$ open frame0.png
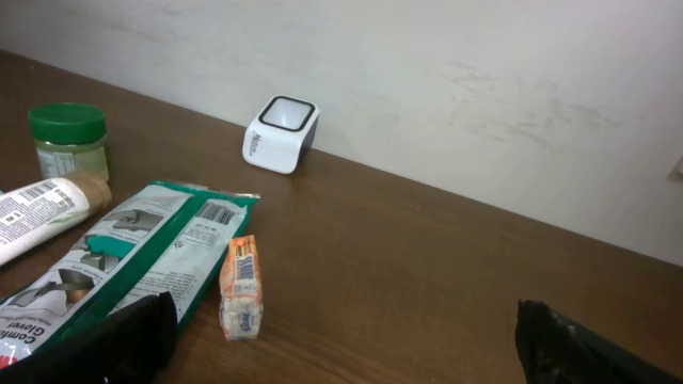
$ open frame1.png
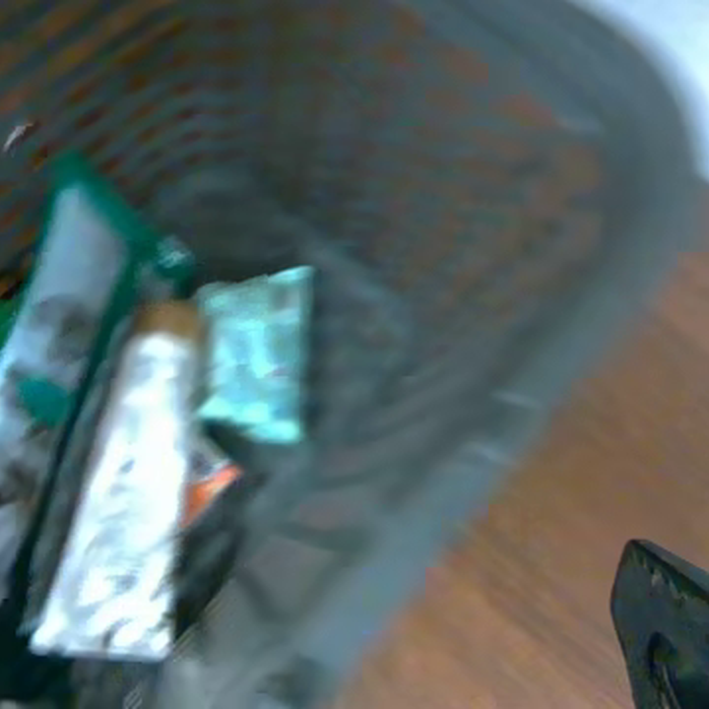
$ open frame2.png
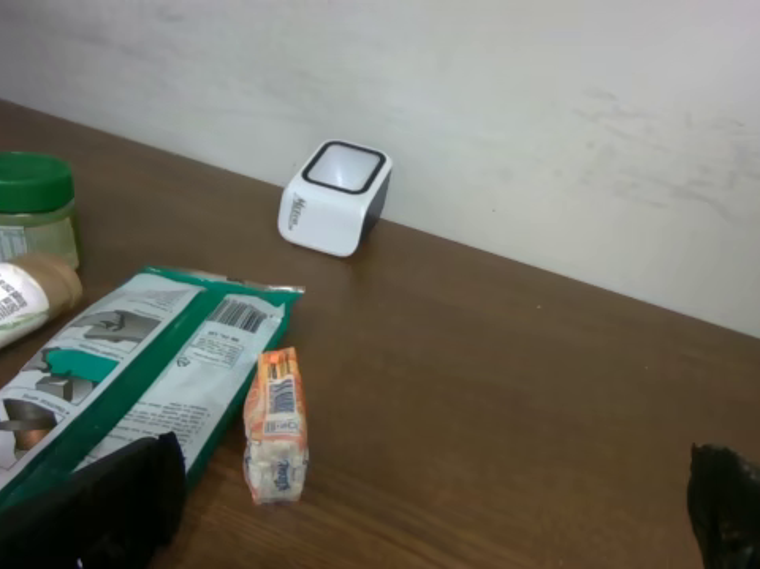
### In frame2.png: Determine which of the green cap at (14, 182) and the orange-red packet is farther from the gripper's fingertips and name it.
The green cap

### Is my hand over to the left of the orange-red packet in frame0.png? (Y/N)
N

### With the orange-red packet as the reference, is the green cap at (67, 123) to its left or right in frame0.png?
Left

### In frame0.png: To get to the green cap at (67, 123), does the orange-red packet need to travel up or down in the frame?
Up

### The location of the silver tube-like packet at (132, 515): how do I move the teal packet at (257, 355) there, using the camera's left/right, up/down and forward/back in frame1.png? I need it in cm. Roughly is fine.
Left: 7 centimetres, then down: 9 centimetres, then back: 5 centimetres

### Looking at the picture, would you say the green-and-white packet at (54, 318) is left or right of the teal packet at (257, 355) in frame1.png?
Left

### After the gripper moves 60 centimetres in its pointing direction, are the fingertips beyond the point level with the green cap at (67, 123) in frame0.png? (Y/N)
Y

